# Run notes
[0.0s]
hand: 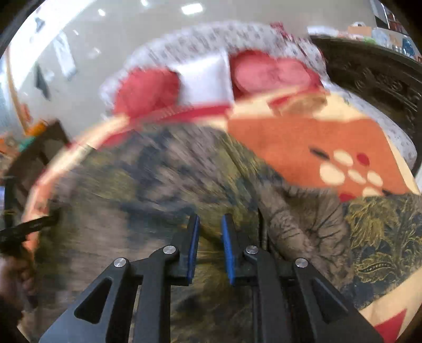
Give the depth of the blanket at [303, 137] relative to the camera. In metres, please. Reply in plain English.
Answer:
From the viewpoint of this photo, the blanket at [303, 137] is 0.183 m away.
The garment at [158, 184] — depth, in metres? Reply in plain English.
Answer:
Seen from the camera, the garment at [158, 184] lies at a depth of 0.161 m.
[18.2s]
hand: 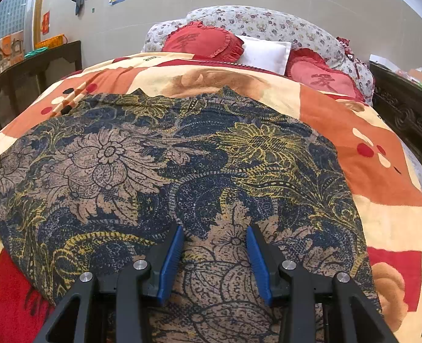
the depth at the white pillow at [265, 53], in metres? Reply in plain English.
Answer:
As far as I can tell, the white pillow at [265, 53] is 0.678 m from the camera.
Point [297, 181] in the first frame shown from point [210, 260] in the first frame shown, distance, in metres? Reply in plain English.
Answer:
Point [297, 181] in the first frame shown and point [210, 260] in the first frame shown sit about 0.111 m from each other.
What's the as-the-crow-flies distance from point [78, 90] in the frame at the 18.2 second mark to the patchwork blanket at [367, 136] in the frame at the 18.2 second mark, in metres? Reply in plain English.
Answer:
The vector from point [78, 90] in the frame at the 18.2 second mark to the patchwork blanket at [367, 136] in the frame at the 18.2 second mark has a length of 0.625 m.
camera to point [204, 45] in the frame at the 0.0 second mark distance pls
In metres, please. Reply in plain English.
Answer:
The scene depth at point [204, 45] in the frame at the 0.0 second mark is 0.596 m.
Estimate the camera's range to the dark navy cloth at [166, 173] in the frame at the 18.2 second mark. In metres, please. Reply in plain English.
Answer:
Looking through the camera, the dark navy cloth at [166, 173] in the frame at the 18.2 second mark is about 0.150 m away.
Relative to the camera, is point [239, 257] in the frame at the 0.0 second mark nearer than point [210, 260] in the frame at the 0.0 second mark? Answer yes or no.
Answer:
Yes.
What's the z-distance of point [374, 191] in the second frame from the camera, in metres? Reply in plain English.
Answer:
Seen from the camera, point [374, 191] in the second frame lies at a depth of 0.200 m.
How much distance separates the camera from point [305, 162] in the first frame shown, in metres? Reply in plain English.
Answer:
From the lens, point [305, 162] in the first frame shown is about 0.156 m away.
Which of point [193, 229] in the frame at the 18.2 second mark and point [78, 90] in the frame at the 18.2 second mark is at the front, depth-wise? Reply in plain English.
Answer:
Out of point [193, 229] in the frame at the 18.2 second mark and point [78, 90] in the frame at the 18.2 second mark, closest to the camera is point [193, 229] in the frame at the 18.2 second mark.
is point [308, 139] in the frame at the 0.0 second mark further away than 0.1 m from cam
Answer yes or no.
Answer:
Yes.
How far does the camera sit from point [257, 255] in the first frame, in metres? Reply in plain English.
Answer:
Measured from the camera, point [257, 255] in the first frame is 0.071 m away.
